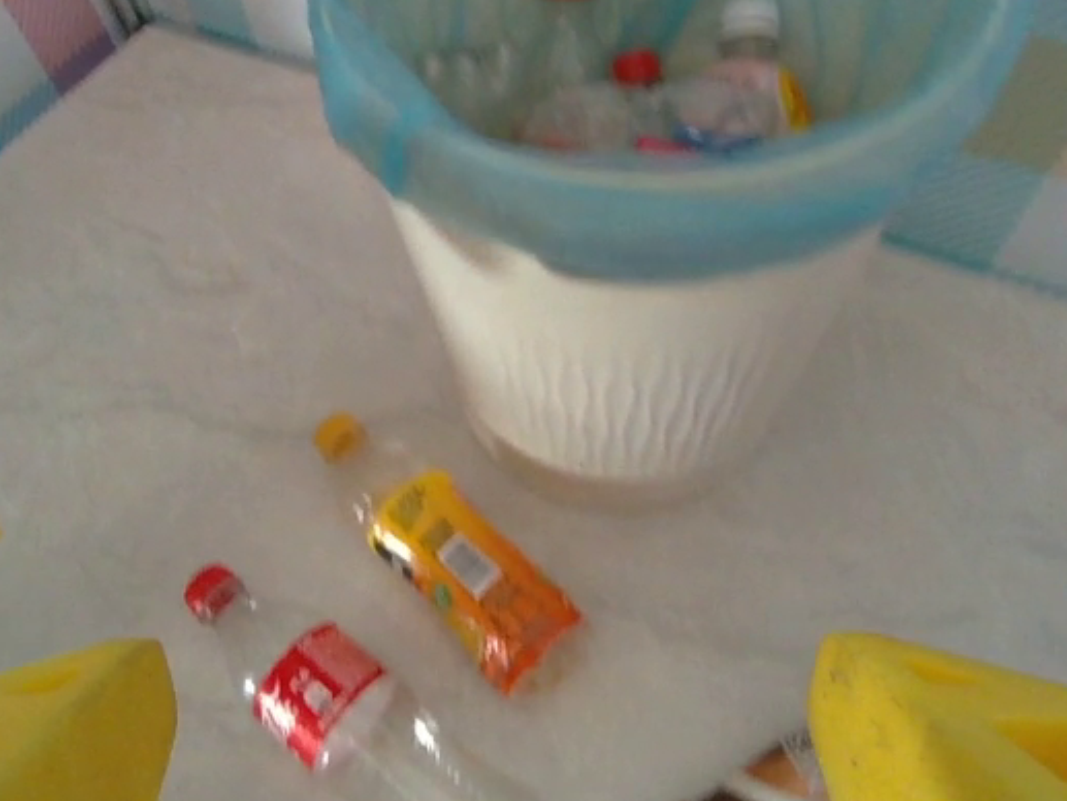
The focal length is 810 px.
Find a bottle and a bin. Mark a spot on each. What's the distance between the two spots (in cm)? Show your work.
Bottle: at (353, 725), depth ≈ 40.4 cm
Bin: at (634, 306), depth ≈ 30.8 cm
Difference in the image plane ≈ 23.5 cm
Depth difference = 40.4 - 30.8 = 9.6 cm
Straight-line distance = sqrt(difference in the image plane^2 + depth difference^2) = sqrt(23.5^2 + 9.6^2) = 25.4 cm
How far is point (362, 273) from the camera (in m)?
0.632
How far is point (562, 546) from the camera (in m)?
0.498
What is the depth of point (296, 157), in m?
0.712
